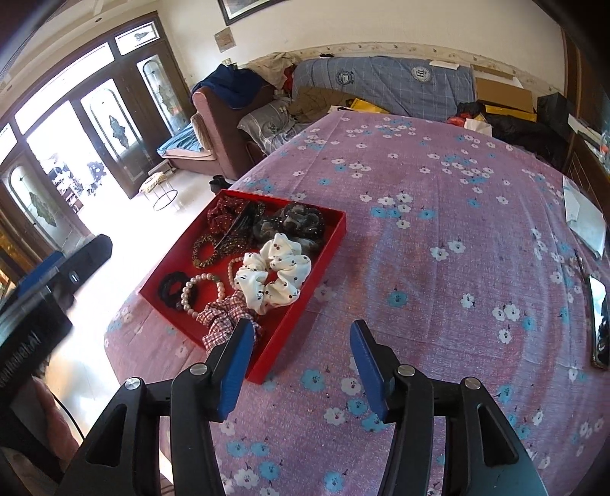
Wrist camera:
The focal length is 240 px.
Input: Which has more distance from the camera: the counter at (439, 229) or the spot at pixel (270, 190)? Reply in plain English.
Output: The spot at pixel (270, 190) lies farther out.
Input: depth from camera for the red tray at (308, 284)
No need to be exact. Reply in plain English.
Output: Its depth is about 0.26 metres.
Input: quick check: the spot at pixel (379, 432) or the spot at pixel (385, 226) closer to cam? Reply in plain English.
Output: Going with the spot at pixel (379, 432).
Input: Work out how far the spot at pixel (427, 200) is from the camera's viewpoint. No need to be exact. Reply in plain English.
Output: Looks like 0.33 metres.
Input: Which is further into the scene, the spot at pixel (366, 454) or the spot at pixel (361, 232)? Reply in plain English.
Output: The spot at pixel (361, 232) is more distant.
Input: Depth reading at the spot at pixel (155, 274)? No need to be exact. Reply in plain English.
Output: It's about 0.32 metres away.
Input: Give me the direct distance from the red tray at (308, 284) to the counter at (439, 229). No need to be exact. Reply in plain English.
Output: About 0.21 metres apart.
